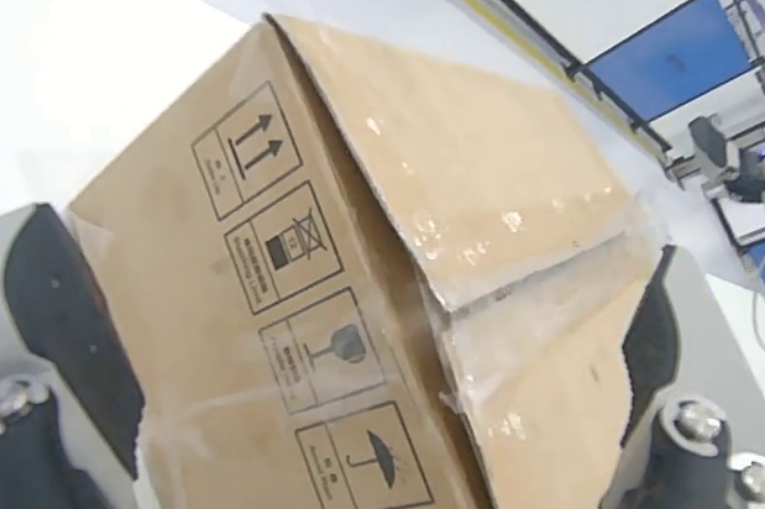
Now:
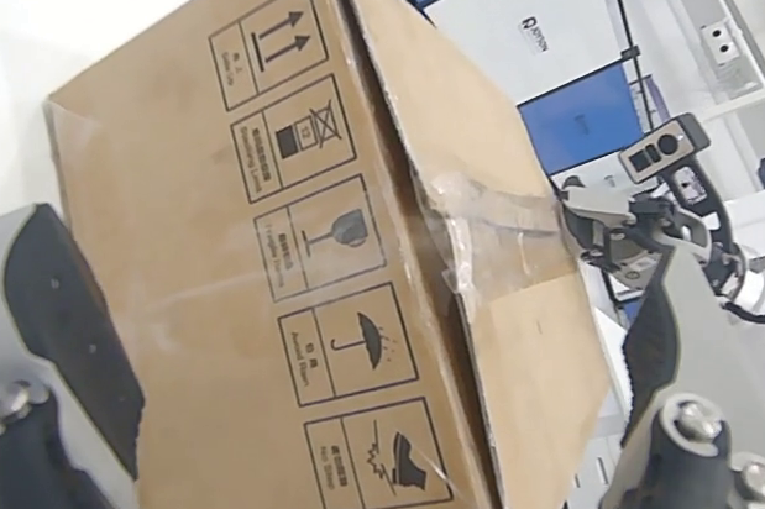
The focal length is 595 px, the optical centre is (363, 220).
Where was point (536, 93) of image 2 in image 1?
[621, 38]
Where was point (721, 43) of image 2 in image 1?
out of view
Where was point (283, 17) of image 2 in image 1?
moved
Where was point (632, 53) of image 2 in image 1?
out of view
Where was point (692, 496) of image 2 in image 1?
on the gripper
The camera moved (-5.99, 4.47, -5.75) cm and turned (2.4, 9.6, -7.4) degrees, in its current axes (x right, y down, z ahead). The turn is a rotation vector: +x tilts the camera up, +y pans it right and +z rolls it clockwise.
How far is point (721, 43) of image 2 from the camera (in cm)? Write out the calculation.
In image 1: out of view, so can't triangulate
Depth ≈ 541.8 cm
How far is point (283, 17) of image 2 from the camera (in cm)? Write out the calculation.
In image 1: it moved, so can't triangulate
Depth ≈ 22.9 cm
